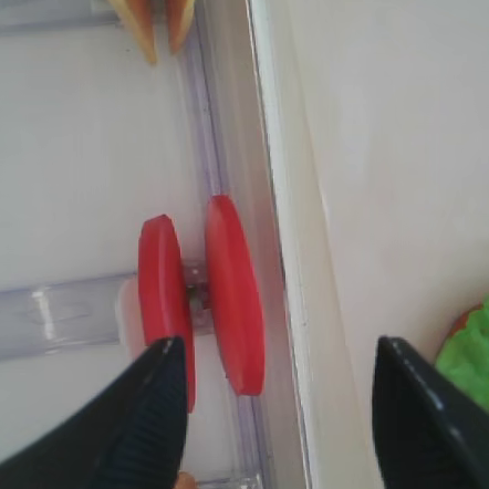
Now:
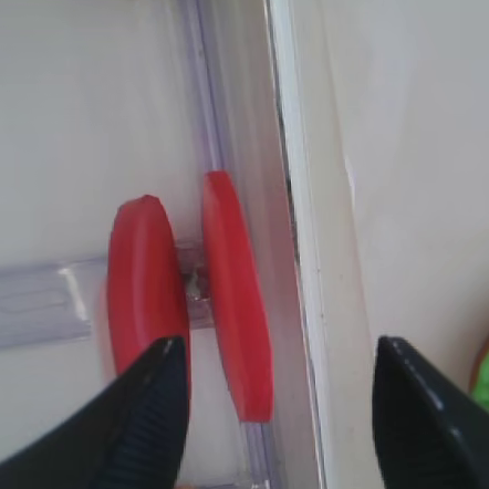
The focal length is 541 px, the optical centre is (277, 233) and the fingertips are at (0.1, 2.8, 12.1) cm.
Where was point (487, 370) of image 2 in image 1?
[442, 363]
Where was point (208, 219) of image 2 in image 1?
[211, 237]
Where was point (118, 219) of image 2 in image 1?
[144, 232]
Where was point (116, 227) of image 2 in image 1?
[143, 239]
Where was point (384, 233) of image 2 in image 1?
[354, 252]
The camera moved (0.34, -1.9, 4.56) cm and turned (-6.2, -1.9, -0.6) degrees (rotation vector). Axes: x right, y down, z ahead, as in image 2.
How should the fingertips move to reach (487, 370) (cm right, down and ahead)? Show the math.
In image 1: (442, 363)
Lens distortion: small
With the camera's turn undone = (442, 363) rotated by (6.2, 1.9, 0.6) degrees = (457, 305)
Parallax in y = 305 - 370 = -65 px
Pixels from centre = 305 - 233 = 72 px
Depth = (focal length * move down - pixels from centre * move ahead) / parallax = (541 * (-1.9) - 72 * 4.56) / (-65) = (-1027.9 - 328.32) / (-65) = -1356.22 / (-65) = 20.9 cm
Right of the camera = (x - centre x) * depth / focal length = (487 - 277) * 20.9 / 541 = 8.1 cm
Down from the camera = (y - centre y) * depth / focal length = (370 - 233) * 20.9 / 541 = 5.3 cm
From the fingertips = (right, down, depth) - fingertips = (8.1, 5.3, 20.9) - (0.1, 2.8, 12.1) = (8.0, 2.5, 8.8) cm
Would the fingertips close on that exact spot? no
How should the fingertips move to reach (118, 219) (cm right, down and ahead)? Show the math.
In image 1: (144, 232)
Lens distortion: small
With the camera's turn undone = (144, 232) rotated by (6.2, 1.9, 0.6) degrees = (162, 172)
Parallax in y = 172 - 219 = -47 px
Pixels from centre = 172 - 233 = -61 px
Depth = (focal length * move down - pixels from centre * move ahead) / parallax = (541 * (-1.9) - (-61) * 4.56) / (-47) = (-1027.9 - (-278.16)) / (-47) = -749.74 / (-47) = 16.0 cm
Right of the camera = (x - centre x) * depth / focal length = (118 - 277) * 16.0 / 541 = -4.7 cm
Down from the camera = (y - centre y) * depth / focal length = (219 - 233) * 16.0 / 541 = -0.4 cm
From the fingertips = (right, down, depth) - fingertips = (-4.7, -0.4, 16.0) - (0.1, 2.8, 12.1) = (-4.8, -3.2, 3.9) cm
Would the fingertips close on that exact spot? no
